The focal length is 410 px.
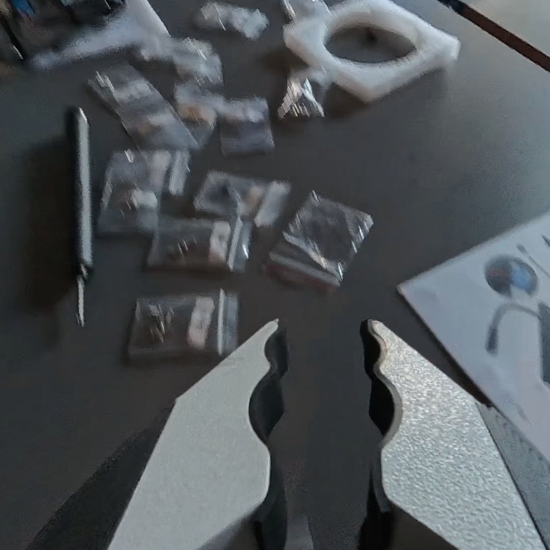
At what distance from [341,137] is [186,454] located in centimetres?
32.1

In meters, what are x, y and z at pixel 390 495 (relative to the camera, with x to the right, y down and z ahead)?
(0.020, 0.039, 0.064)

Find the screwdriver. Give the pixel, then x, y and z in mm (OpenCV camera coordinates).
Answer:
[82,208], at (-124, -39, 304)

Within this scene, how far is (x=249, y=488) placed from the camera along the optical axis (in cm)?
6.9

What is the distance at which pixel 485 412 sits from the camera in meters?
0.082

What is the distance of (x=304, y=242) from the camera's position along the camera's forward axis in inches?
11.39

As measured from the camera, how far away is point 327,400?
0.712ft

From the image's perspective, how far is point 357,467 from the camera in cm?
19.2

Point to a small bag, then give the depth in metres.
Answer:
[183,326], 0.255 metres

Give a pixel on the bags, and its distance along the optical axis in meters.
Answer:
[320, 239], 0.289 meters

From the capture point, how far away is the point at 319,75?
1.258 feet

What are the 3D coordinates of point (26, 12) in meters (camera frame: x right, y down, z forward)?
(-0.208, -0.217, 0.441)

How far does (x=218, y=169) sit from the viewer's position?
34.3 centimetres

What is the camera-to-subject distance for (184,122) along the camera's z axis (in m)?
0.379
